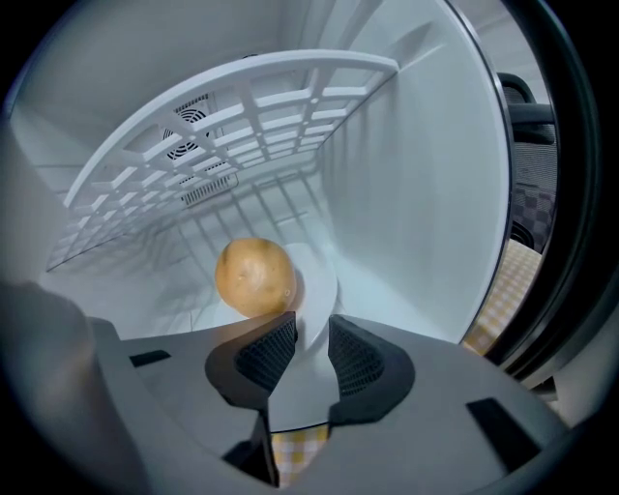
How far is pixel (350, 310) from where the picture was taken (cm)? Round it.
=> That's 13 centimeters.
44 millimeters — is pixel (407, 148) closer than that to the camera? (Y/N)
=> N
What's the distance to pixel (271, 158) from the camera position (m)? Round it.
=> Pixel (271, 158) sits about 0.16 meters away.
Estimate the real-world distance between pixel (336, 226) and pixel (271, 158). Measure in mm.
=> Close to 127 millimeters.
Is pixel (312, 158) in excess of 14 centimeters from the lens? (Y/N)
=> Y
